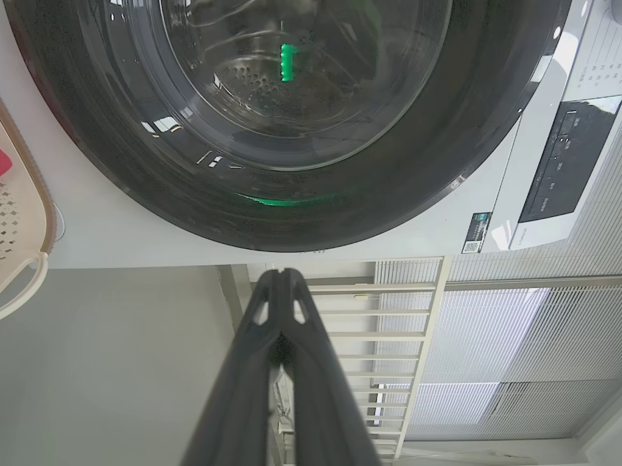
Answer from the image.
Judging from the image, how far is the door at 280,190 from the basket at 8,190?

about 366 millimetres

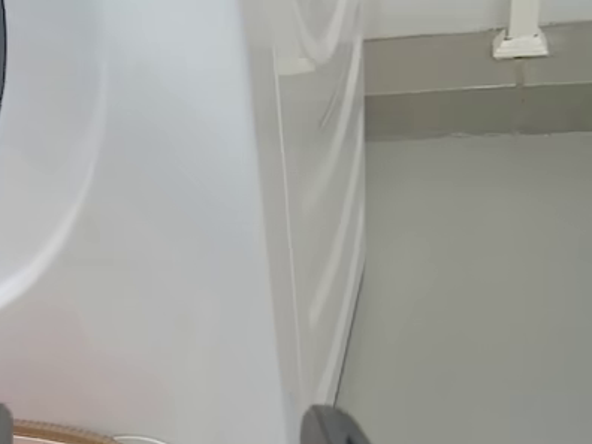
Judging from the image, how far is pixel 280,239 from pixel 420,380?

about 378 millimetres

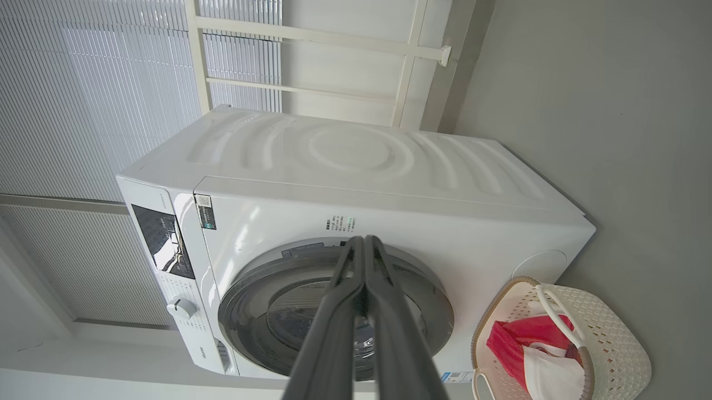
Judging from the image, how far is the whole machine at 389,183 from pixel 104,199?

about 1856 millimetres

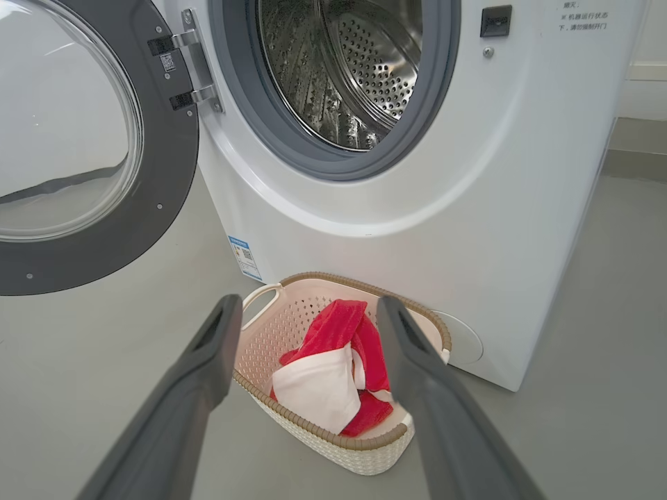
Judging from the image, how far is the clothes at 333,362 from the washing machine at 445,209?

about 243 millimetres

